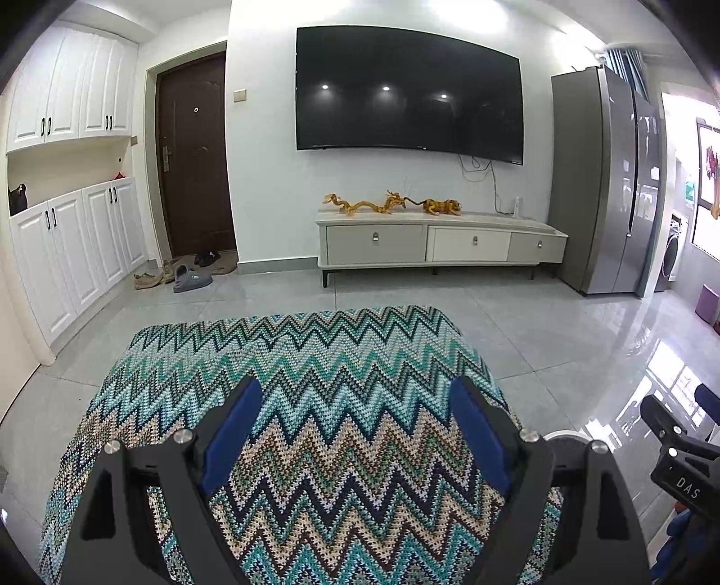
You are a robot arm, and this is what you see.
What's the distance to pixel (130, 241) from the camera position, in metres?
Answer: 1.760
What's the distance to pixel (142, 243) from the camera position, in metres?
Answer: 1.944
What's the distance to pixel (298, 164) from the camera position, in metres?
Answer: 1.536
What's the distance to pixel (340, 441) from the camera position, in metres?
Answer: 0.262
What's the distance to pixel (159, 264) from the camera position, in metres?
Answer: 2.095
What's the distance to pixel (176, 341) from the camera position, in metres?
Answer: 0.404
